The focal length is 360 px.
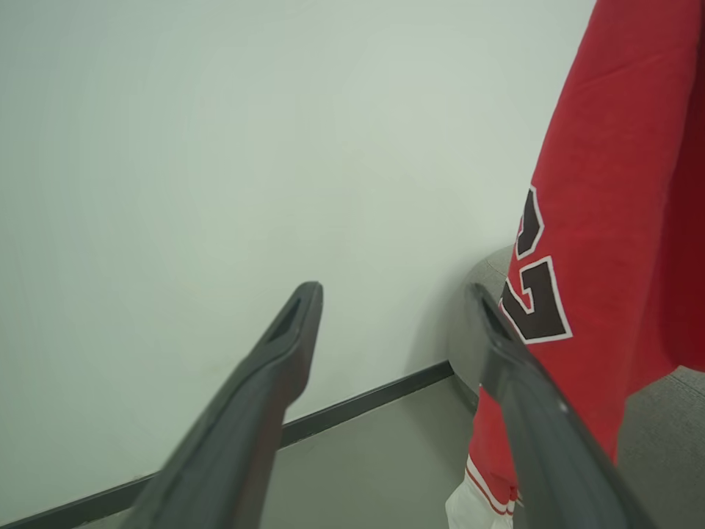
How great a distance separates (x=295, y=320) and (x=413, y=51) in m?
0.497

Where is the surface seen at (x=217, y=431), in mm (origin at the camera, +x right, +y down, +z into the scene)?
(-25, 31, 66)

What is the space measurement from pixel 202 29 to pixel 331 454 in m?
0.639

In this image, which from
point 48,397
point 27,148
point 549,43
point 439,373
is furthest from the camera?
point 439,373

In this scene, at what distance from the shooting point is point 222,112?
422 mm

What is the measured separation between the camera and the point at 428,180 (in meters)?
0.564

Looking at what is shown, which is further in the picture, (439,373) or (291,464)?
(439,373)

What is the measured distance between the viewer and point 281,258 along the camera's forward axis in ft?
1.700

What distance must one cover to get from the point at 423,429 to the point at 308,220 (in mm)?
453

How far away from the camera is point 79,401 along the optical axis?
1.576 ft

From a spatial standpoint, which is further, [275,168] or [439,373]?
[439,373]

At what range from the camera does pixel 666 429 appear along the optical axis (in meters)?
0.317

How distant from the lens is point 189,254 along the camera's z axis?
46.9 centimetres

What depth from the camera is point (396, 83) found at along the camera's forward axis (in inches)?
19.06

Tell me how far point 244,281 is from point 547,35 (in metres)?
0.605

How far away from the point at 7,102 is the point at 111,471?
1.637 ft

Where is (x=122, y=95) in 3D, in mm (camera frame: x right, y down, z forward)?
(-232, -171, 382)

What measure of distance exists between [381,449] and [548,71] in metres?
0.723

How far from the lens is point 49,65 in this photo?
1.154ft

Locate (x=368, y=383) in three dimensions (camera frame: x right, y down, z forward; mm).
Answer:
(34, 235, 692)

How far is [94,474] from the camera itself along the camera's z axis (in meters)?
0.529

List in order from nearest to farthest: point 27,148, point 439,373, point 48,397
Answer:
point 27,148
point 48,397
point 439,373

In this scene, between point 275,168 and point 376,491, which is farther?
point 376,491
